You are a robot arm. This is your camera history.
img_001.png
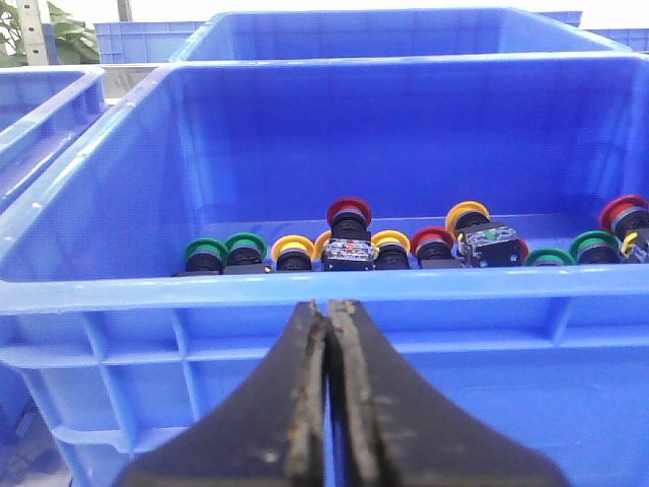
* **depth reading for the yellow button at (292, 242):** 43 centimeters.
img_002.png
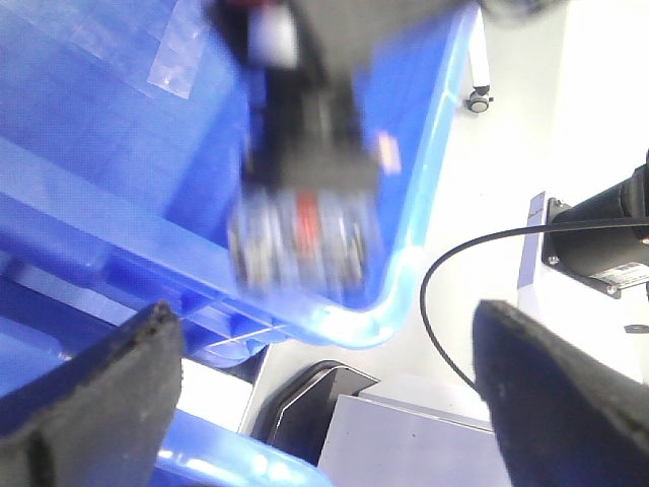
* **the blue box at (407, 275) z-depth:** 21 centimeters.
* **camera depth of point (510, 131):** 133 centimeters.
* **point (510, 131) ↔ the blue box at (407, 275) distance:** 124 centimeters.
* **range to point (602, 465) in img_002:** 7 centimeters.
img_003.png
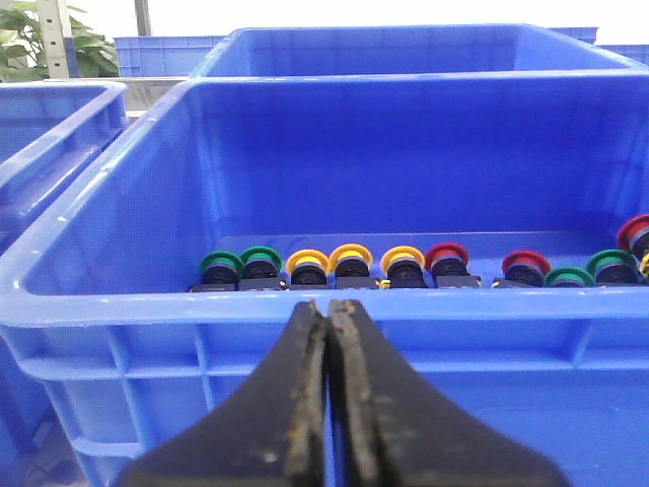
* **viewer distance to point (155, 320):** 17 centimeters.
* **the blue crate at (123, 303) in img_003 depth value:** 17 centimeters.
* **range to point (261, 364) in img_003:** 9 centimeters.
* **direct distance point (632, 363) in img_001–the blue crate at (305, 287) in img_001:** 13 centimeters.
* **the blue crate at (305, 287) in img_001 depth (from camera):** 17 centimeters.
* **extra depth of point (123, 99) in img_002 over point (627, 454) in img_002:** 26 centimeters.
